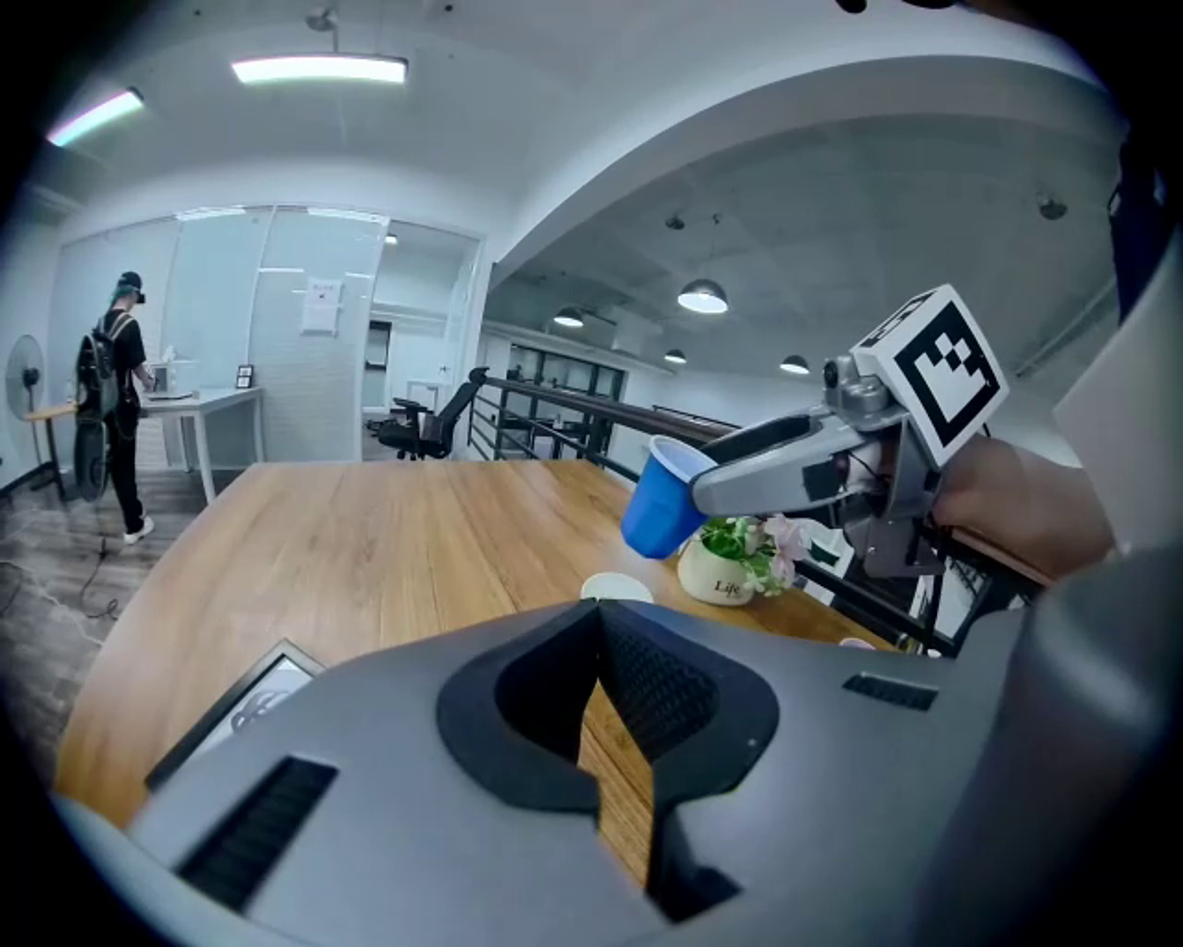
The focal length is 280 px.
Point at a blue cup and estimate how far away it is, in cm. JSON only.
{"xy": [660, 498], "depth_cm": 18.1}
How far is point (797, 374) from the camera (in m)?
4.485
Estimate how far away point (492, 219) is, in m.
2.190
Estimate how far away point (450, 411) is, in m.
2.253
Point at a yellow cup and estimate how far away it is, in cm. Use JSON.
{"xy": [612, 589], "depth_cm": 29.4}
